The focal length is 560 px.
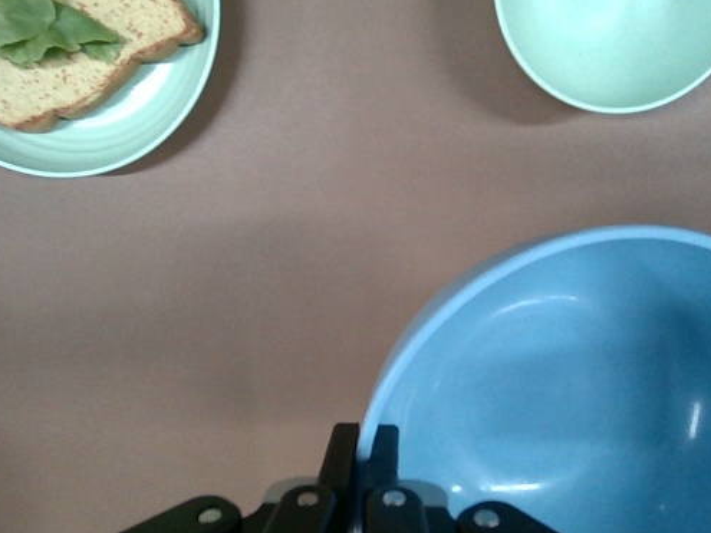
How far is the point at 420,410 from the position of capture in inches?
7.03

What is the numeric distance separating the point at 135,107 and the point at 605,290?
29.8 cm

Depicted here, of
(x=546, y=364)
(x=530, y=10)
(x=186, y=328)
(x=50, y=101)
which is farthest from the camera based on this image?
(x=186, y=328)

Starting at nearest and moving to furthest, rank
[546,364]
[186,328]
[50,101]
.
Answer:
[546,364] → [50,101] → [186,328]

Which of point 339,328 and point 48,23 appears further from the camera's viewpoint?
point 339,328

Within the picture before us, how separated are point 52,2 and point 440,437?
31.1 cm

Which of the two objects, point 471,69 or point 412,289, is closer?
point 471,69

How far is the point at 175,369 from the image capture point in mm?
394

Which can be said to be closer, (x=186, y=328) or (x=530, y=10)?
(x=530, y=10)

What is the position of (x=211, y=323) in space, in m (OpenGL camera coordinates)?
(-0.096, -0.039, -0.385)

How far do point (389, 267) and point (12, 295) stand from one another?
25.5 centimetres

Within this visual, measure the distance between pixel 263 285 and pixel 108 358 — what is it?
0.122 meters

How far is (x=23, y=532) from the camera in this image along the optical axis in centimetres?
43.3

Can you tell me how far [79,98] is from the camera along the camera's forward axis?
1.098 ft

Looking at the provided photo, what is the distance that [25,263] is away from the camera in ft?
1.264

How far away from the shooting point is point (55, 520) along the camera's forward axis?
42.9 centimetres

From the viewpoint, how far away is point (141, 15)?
0.320 metres

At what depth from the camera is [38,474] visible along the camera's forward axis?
42.1cm

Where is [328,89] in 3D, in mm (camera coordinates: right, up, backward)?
(-16, 109, -346)

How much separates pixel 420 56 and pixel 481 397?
0.230 meters

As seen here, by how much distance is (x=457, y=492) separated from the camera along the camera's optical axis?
7.32 inches

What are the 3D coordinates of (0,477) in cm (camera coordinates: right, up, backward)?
(-25.7, -15.4, -42.4)

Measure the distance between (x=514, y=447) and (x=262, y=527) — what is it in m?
0.103
